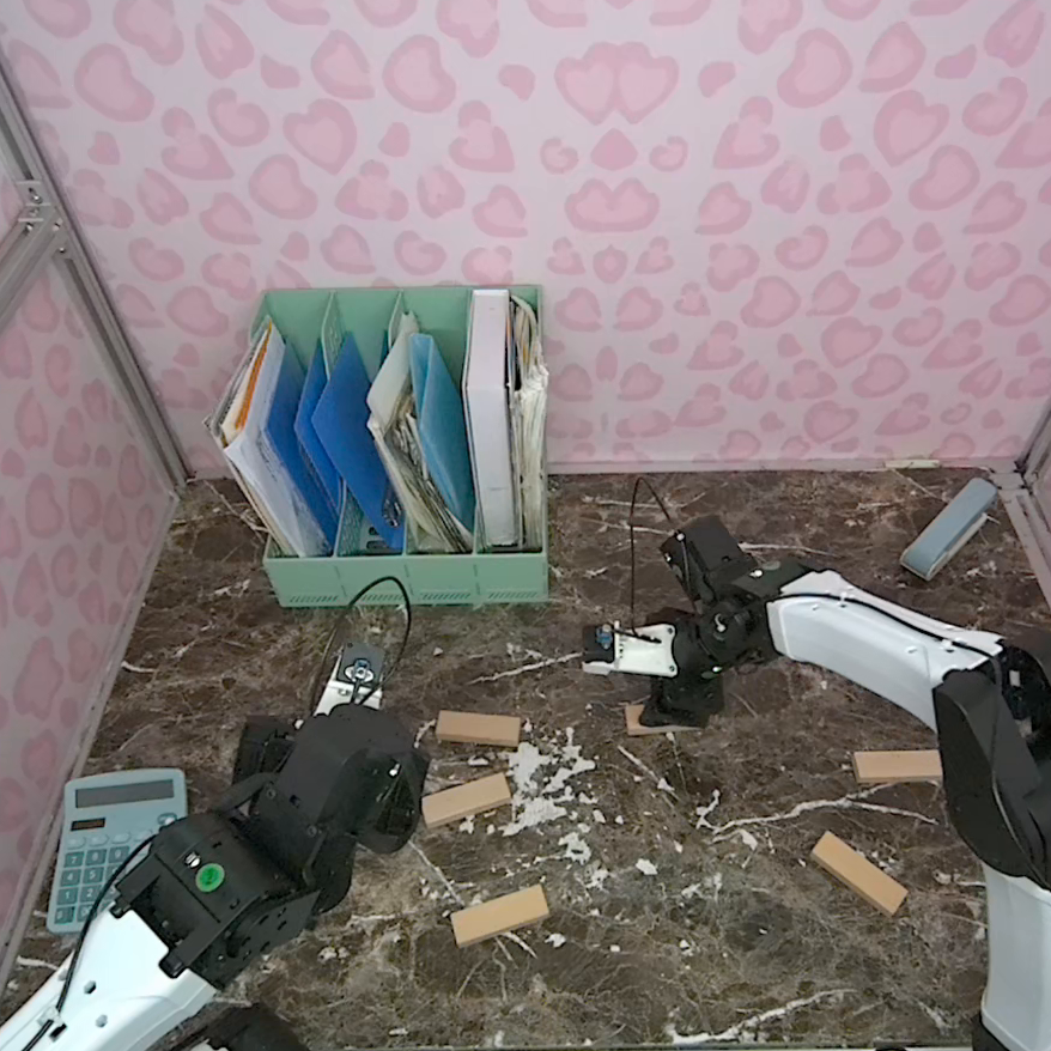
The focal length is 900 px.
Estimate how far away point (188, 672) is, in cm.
104.0
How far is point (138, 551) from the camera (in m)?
1.194
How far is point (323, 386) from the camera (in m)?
1.014
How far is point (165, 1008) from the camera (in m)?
0.462
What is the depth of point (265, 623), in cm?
108.8
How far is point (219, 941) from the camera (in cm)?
46.9
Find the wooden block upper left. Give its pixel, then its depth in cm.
(487, 729), 98.6 cm
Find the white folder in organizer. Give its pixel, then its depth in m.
(490, 408), 0.961 m
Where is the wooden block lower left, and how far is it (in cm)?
(526, 907), 85.8 cm
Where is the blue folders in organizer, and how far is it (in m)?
(329, 443), 1.008 m
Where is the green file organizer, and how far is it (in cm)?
(377, 445), 97.3 cm
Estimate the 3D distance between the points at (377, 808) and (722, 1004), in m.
0.440
